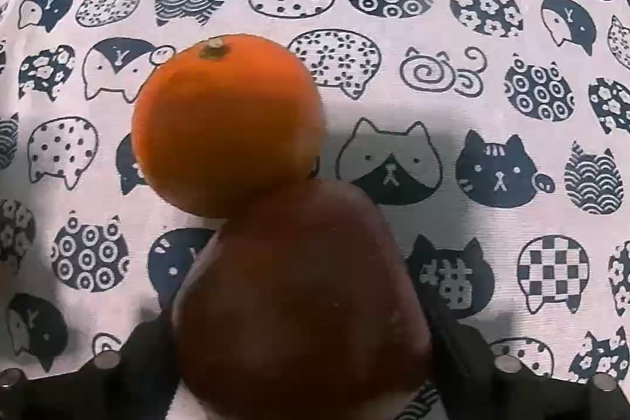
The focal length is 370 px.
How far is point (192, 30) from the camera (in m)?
0.158
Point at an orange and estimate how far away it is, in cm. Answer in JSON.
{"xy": [228, 123], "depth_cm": 9.4}
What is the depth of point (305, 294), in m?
0.069
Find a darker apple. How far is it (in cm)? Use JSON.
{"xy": [299, 312], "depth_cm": 6.8}
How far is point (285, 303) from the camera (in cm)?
6.9
